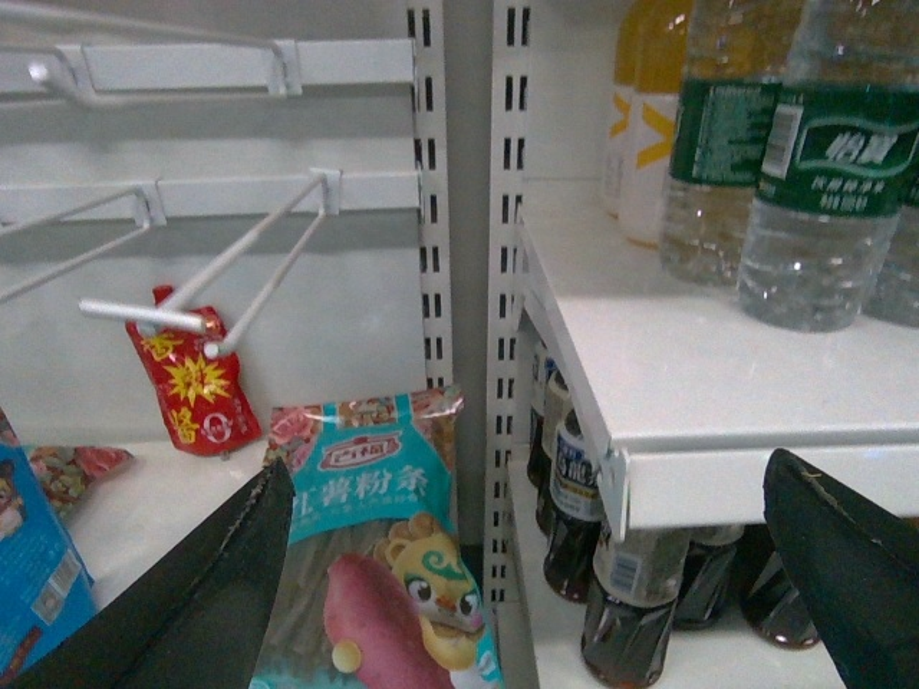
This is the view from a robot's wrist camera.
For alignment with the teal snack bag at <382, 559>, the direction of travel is left.
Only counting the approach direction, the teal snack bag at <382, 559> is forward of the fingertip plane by 0.215m.
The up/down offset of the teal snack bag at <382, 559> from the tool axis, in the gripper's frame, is 0.271m down.
